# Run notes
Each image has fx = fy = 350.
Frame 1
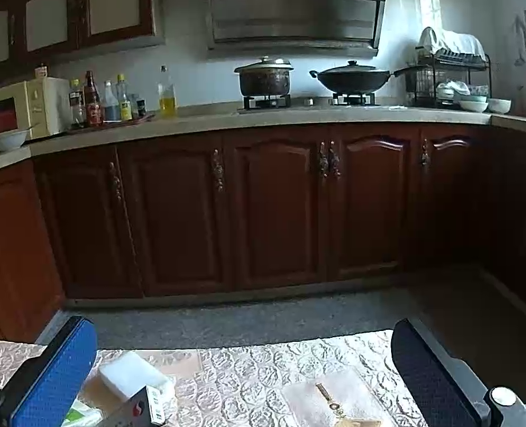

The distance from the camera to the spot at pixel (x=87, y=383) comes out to 0.39 m.
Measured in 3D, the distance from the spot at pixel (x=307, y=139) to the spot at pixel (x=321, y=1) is 0.84 m.
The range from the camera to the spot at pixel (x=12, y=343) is 0.45 m.
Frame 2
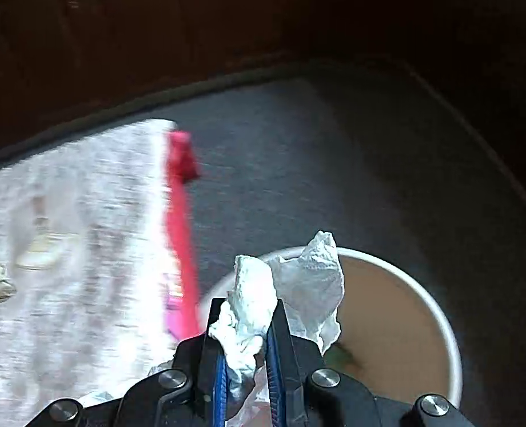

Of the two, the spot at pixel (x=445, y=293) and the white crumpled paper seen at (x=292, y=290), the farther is the spot at pixel (x=445, y=293).
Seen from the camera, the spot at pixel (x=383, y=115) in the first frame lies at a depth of 1.26 m.
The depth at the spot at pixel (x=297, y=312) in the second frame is 0.11 m.
